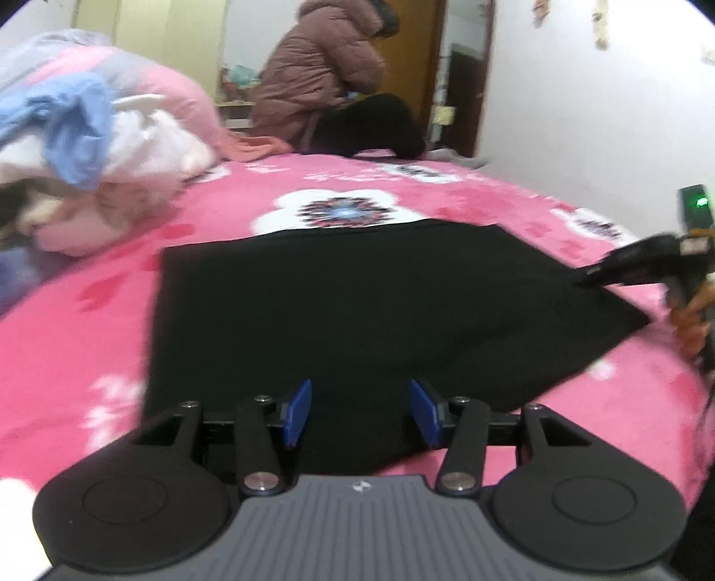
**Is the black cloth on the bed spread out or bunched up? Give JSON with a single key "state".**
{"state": "spread out"}

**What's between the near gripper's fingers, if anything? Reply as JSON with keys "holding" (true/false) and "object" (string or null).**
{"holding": false, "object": null}

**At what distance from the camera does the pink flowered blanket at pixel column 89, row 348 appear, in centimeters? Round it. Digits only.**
18

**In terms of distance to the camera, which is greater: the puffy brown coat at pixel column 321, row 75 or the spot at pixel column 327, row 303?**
puffy brown coat at pixel column 321, row 75

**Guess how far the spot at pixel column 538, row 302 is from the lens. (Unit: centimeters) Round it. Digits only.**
27

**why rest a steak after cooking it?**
So it keeps more of its juices.

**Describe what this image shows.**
A wrist-camera view of a black cloth laid out on a pink flowered bed cover, with a gripper in the foreground, another gripper at the right edge, and piled clothes and bedding behind.

